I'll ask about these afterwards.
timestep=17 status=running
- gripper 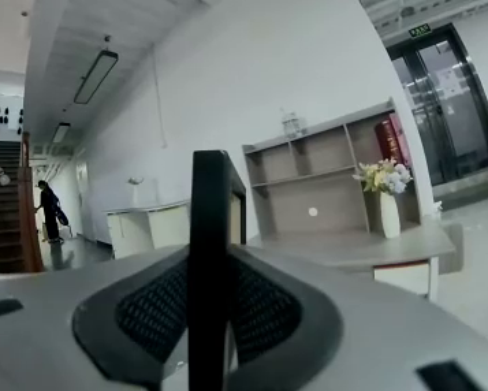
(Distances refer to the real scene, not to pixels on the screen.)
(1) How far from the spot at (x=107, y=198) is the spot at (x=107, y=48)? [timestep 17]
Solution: 241 centimetres
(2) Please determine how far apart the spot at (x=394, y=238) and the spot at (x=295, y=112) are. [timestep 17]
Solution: 85 centimetres
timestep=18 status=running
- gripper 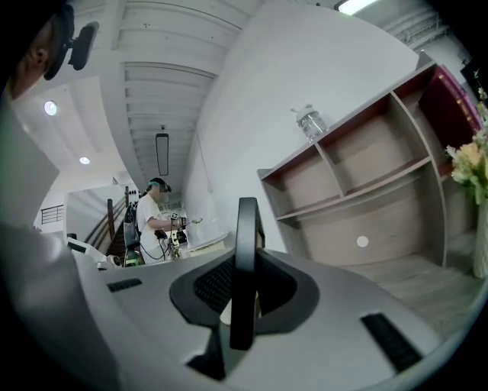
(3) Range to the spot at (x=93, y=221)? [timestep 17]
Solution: 376 centimetres
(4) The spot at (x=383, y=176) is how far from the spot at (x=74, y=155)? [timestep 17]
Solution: 600 centimetres
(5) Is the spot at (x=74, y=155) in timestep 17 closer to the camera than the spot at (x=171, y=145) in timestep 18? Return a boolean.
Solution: false
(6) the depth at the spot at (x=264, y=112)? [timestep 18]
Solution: 64 centimetres
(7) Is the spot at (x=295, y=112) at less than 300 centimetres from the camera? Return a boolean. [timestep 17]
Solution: true
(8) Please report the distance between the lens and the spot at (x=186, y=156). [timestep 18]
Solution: 251 centimetres
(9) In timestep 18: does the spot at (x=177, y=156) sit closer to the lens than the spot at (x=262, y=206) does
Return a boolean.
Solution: false
